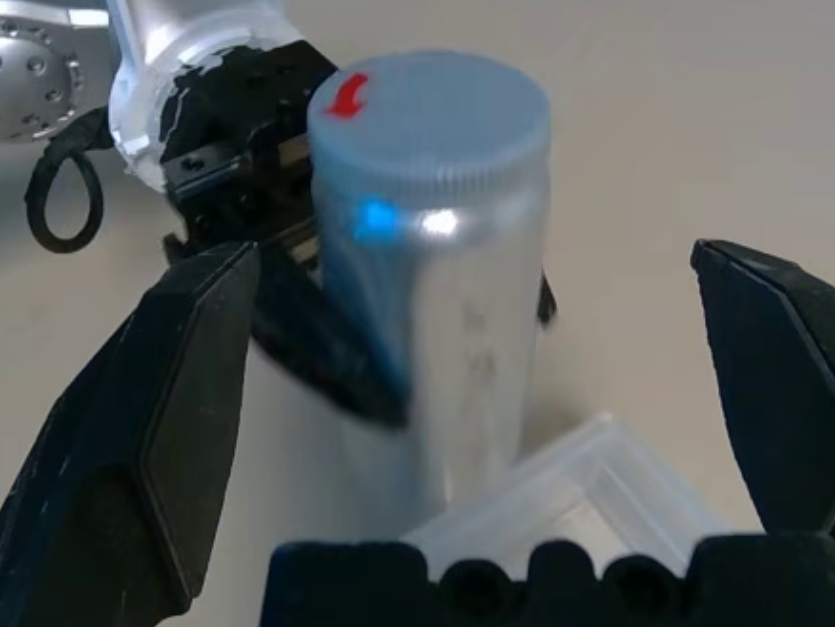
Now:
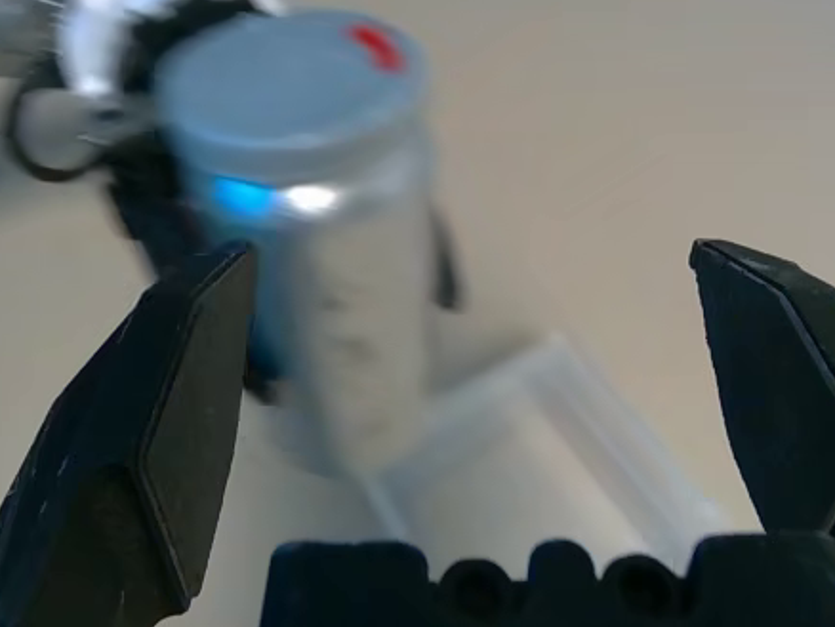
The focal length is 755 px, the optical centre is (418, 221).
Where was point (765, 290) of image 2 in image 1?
on the gripper
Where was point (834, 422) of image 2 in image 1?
on the gripper
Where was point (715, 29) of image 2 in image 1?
[751, 46]
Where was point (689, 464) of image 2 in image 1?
hidden
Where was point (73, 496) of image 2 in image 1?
on the gripper
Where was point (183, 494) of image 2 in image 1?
on the gripper
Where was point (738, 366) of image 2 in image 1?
on the gripper
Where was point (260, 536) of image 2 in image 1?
out of view
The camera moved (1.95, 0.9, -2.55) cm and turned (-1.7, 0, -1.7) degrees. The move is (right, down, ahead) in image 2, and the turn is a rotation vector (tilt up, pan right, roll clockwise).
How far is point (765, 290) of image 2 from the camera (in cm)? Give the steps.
In image 1: it moves with the camera, so can't triangulate
Depth by eye ≈ 10.1 cm
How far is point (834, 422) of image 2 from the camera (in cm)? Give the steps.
In image 1: it moves with the camera, so can't triangulate
Depth by eye ≈ 8.3 cm
